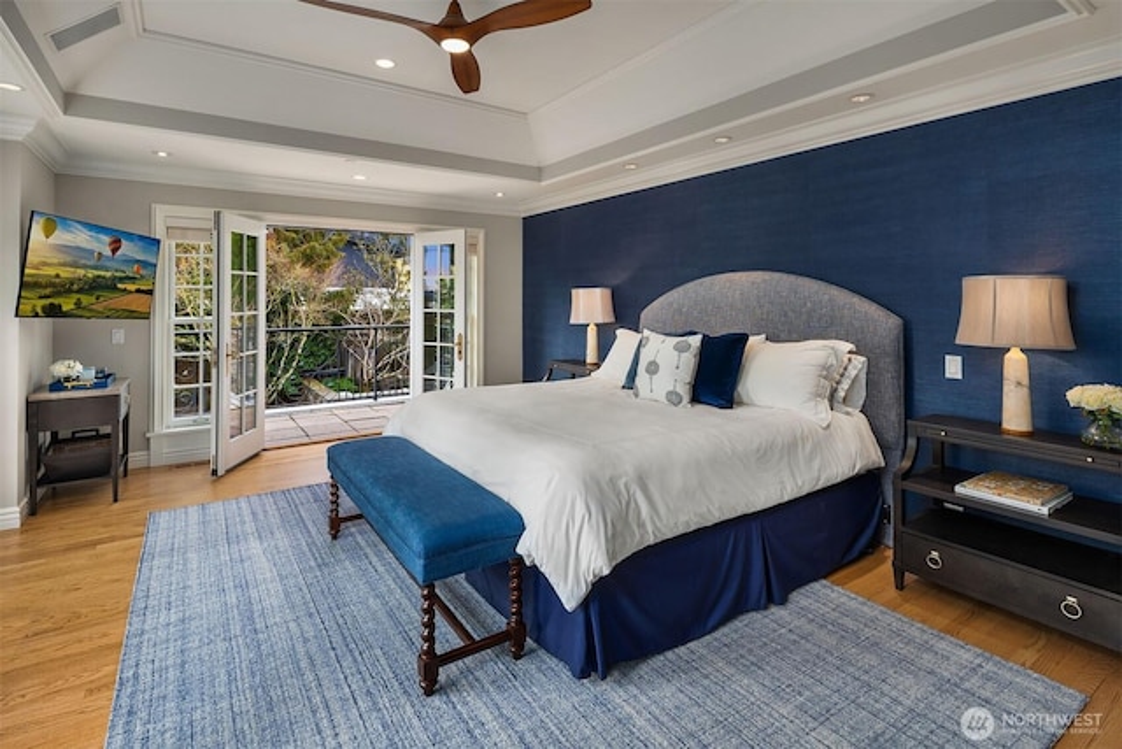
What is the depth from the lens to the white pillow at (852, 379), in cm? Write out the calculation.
Edges: (855, 354), (848, 408)
Actual span parallel to the image plane ≈ 31.3 cm
Apparent span = √((855 - 848)² + (408 - 354)²) = 54 px
Focal length ≈ 590 px
Depth = focal length · actual span / apparent span = 590 · 31.3 / 54 = 342.0 cm
